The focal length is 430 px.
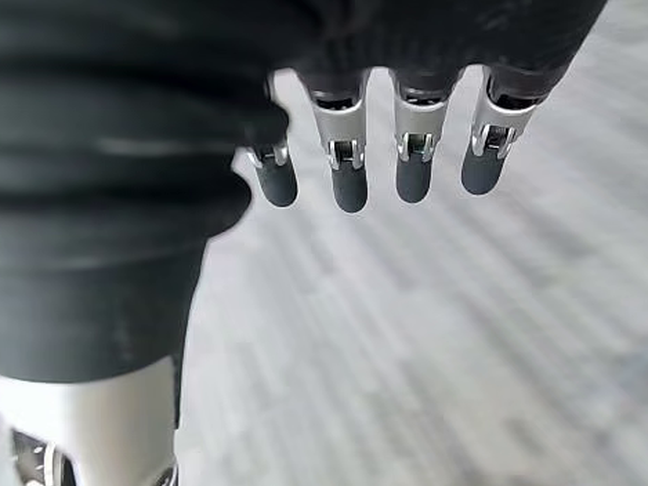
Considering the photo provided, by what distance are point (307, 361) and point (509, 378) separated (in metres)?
0.423

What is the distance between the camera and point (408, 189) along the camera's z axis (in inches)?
7.94

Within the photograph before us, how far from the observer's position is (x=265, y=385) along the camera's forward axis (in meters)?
0.960

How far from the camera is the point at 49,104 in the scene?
0.040 m

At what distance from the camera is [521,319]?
2.206 ft

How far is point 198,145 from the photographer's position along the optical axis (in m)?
0.051

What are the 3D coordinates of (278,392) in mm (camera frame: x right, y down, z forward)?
(-102, 332, 931)

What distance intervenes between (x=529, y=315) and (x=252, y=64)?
710 millimetres

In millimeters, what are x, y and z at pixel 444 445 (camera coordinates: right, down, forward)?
(195, 328, 669)

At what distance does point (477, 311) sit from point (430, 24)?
71.7 cm

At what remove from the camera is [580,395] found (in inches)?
22.85

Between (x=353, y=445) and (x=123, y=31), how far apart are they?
83.8cm

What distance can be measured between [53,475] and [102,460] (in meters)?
0.019

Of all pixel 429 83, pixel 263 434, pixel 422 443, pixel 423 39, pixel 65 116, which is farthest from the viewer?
pixel 263 434

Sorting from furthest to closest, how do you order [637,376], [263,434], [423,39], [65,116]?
[263,434]
[637,376]
[423,39]
[65,116]

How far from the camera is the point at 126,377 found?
7.7cm

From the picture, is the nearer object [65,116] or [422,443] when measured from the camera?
[65,116]

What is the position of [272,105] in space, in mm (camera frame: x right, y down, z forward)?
(-7, -19, 65)

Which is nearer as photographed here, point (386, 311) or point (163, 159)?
point (163, 159)

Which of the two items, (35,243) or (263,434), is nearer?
(35,243)

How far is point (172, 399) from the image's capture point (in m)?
0.094

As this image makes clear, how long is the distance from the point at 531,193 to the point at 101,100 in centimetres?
80.3

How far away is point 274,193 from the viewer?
157mm
